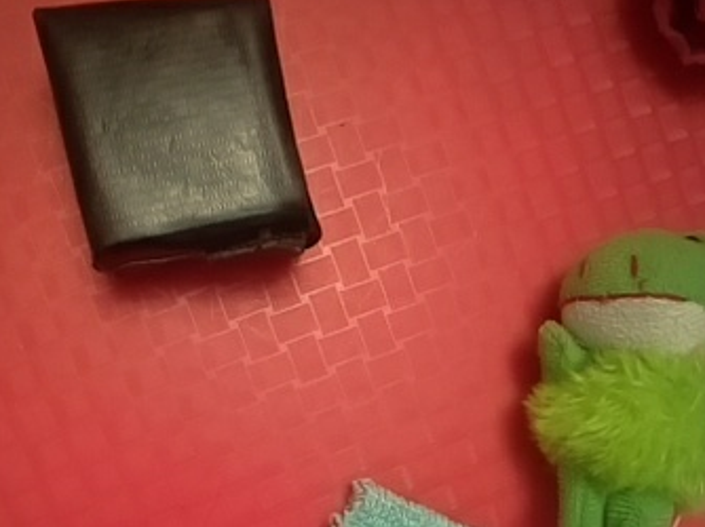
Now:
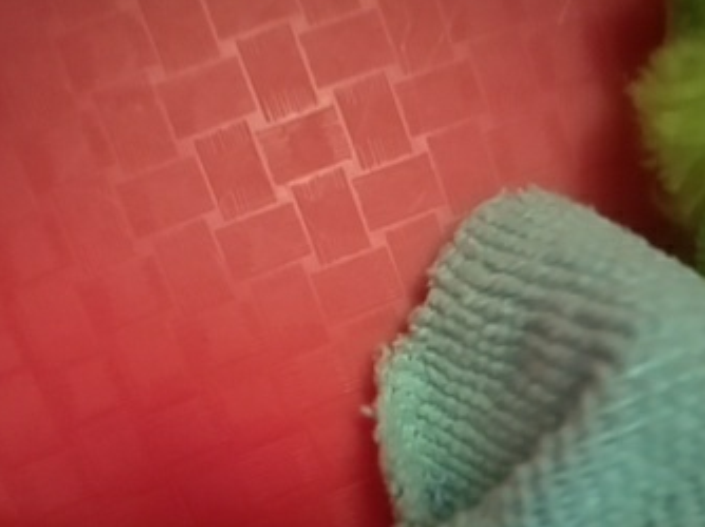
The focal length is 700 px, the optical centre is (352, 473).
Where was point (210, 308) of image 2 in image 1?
[319, 502]
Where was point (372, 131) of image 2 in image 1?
[400, 416]
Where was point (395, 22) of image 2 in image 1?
[412, 365]
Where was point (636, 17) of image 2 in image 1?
[529, 355]
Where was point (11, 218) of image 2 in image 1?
[227, 460]
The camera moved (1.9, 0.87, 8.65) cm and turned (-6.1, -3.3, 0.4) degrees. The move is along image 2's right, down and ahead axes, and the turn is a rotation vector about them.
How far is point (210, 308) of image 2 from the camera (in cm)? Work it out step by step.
Match in image 1: (319, 502)
Lens distortion: small
Corrected for the turn = (319, 502) rotated by (6.1, 3.3, -0.4) degrees = (359, 427)
Disparity in x = 359 − 210 = 149 px
Pixels from centre = 359 − 352 = 7 px
Depth = (focal length × move right − pixels from centre × move ahead) ÷ disparity = (700 × 1.9 − 7 × 8.65) ÷ 149 = (1330 − 60.55) ÷ 149 = 1269.45 ÷ 149 = 8.5 cm
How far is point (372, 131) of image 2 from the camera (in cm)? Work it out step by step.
Match in image 1: (400, 416)
Lens distortion: small
Corrected for the turn = (400, 416) rotated by (6.1, 3.3, -0.4) degrees = (441, 339)
Disparity in y = 339 − 131 = 208 px
Pixels from centre = 339 − 473 = -134 px
Depth = (focal length × move down − pixels from centre × move ahead) ÷ disparity = (700 × 0.87 − (-134) × 8.65) ÷ 208 = (609 − (-1159.1)) ÷ 208 = 1768.1 ÷ 208 = 8.5 cm
